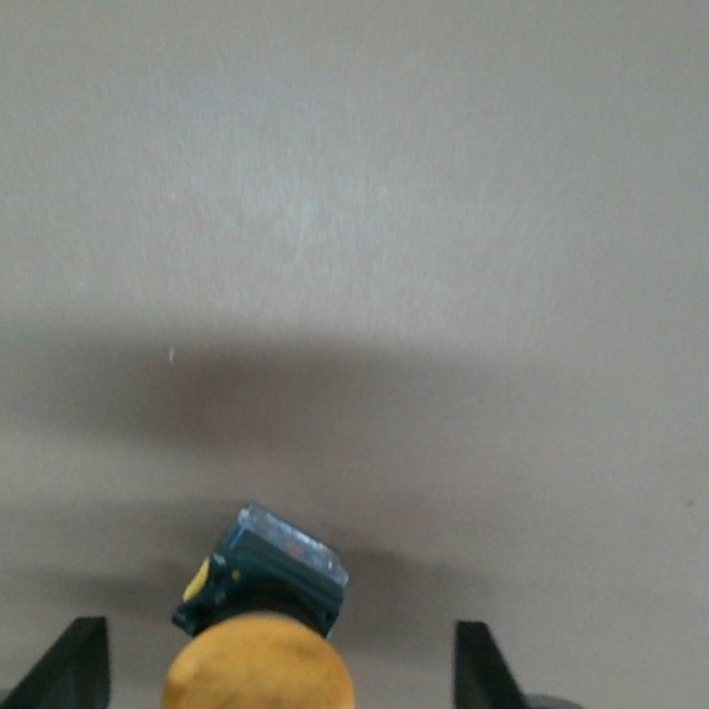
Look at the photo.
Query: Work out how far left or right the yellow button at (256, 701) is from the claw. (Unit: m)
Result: 0.004 metres to the left
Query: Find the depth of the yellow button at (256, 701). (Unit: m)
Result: about 0.125 metres
